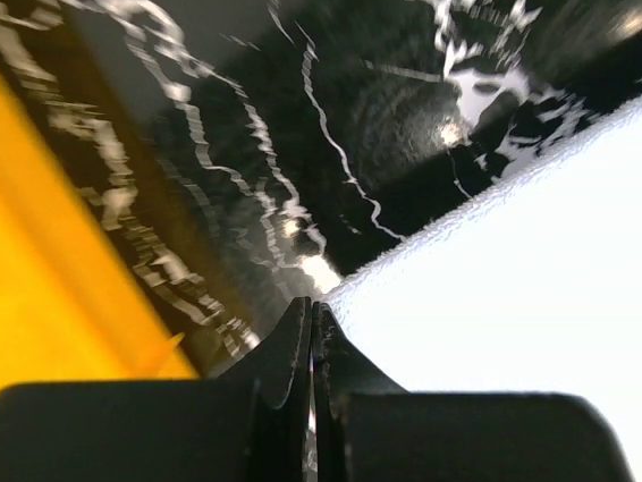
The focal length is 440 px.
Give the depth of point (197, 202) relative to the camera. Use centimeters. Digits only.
20.1
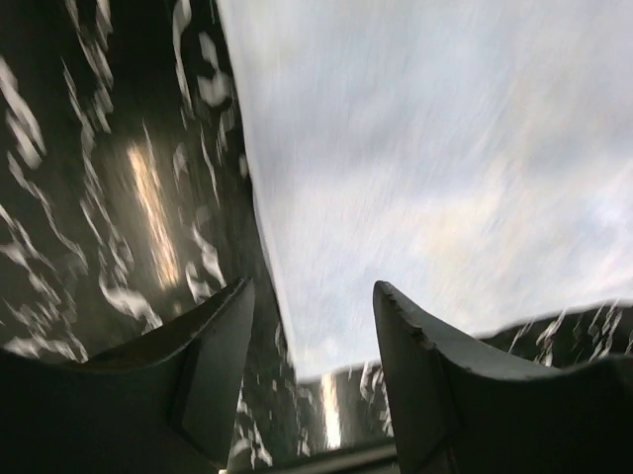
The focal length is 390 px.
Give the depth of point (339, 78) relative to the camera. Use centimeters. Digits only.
23.5
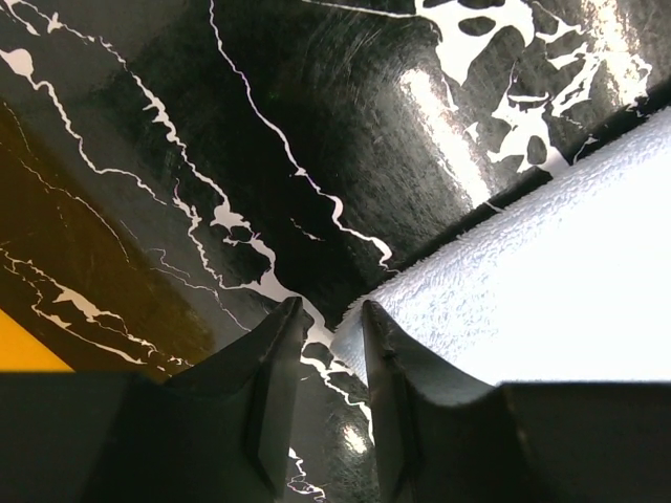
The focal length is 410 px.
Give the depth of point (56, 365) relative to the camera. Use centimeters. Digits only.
15.3
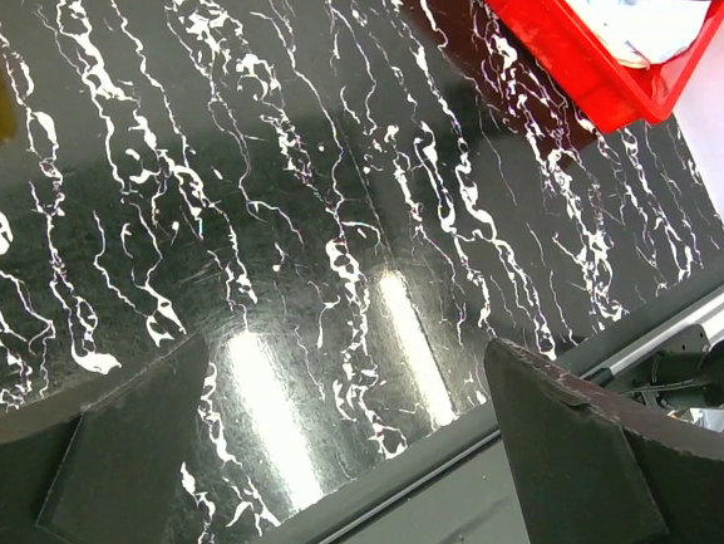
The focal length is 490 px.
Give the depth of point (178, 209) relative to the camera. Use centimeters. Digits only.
40.5
